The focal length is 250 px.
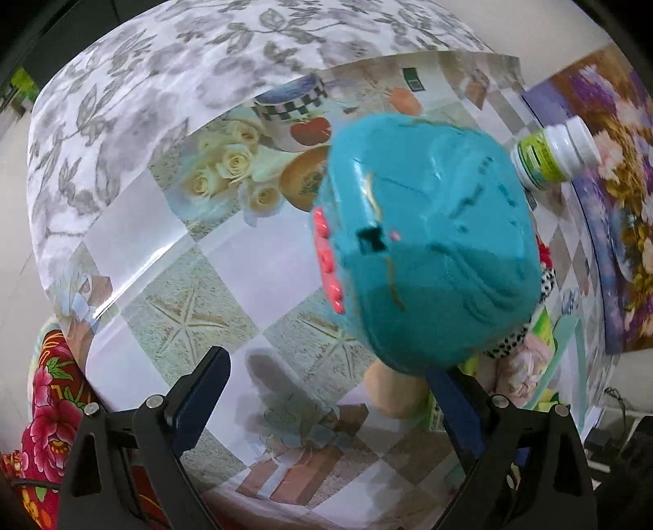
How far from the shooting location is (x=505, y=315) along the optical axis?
0.064 m

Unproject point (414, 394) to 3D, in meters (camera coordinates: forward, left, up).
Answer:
(0.132, -0.053, -0.068)

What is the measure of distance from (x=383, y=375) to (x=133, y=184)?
185 millimetres

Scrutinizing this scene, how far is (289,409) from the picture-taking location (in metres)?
0.132

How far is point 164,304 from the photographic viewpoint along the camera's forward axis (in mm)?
120

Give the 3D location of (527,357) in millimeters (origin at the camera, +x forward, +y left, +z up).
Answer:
(143, -159, -61)

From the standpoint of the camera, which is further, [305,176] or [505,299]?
[305,176]

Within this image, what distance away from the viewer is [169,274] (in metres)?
0.121

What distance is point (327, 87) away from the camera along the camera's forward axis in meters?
0.132

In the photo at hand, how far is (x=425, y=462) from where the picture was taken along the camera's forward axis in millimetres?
152

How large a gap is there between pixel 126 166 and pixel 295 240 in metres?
0.129

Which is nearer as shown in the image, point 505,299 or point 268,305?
point 505,299

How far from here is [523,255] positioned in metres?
0.066

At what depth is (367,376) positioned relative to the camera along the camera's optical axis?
0.446 ft

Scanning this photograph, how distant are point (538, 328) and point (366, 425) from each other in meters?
0.167

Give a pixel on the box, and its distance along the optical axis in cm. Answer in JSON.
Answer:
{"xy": [429, 261], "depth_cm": 5.8}

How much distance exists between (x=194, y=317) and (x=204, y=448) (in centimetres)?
8.4
